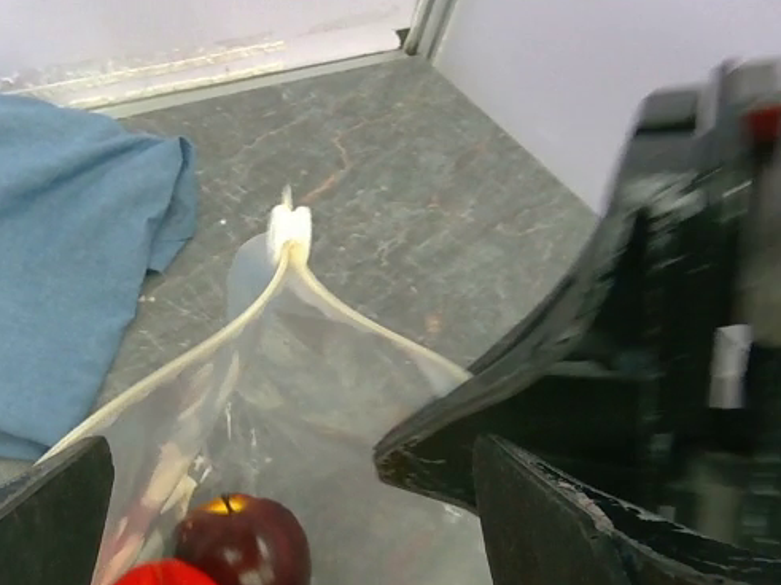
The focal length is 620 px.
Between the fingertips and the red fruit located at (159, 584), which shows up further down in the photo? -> the red fruit located at (159, 584)
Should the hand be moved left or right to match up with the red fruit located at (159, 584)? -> left
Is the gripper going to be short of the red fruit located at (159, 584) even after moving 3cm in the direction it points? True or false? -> false
